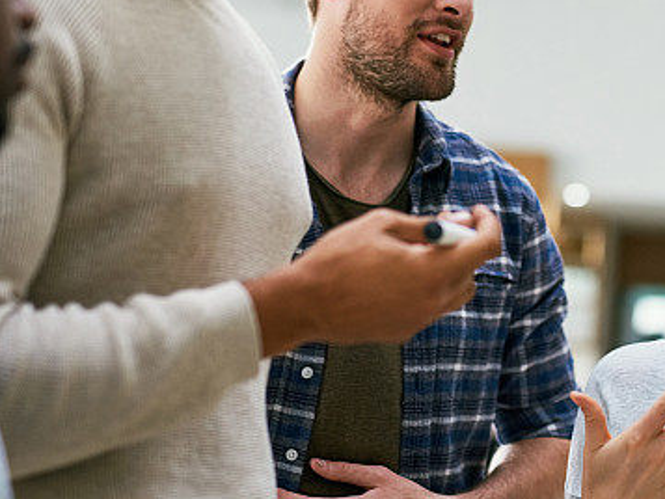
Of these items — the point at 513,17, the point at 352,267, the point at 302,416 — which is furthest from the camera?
the point at 513,17

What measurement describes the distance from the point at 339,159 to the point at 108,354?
0.88m

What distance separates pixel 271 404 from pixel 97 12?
0.75m

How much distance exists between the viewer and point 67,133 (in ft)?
2.92

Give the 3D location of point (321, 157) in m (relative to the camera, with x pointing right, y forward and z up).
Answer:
(-0.01, 1.68, 0.11)

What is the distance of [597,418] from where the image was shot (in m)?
1.34

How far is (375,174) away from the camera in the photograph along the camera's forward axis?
1696 mm

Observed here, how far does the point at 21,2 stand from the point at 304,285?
0.79 ft

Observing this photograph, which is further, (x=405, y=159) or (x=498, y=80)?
(x=498, y=80)

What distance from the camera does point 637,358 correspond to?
1586mm

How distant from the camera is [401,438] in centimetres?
163

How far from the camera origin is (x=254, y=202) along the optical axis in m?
0.97

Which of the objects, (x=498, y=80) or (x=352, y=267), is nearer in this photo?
(x=352, y=267)

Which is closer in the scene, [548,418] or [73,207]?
[73,207]

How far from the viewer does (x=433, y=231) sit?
0.90 m

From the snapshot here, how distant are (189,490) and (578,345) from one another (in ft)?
24.3

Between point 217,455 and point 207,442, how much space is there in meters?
0.01

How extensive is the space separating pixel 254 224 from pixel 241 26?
16 centimetres

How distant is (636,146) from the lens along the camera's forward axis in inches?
254

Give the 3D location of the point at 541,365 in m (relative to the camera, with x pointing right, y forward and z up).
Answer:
(0.27, 1.80, -0.15)

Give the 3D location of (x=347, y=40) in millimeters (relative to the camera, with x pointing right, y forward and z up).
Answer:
(17, 1590, 242)

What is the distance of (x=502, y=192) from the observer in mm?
1780

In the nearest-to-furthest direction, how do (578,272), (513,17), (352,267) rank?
(352,267) → (513,17) → (578,272)
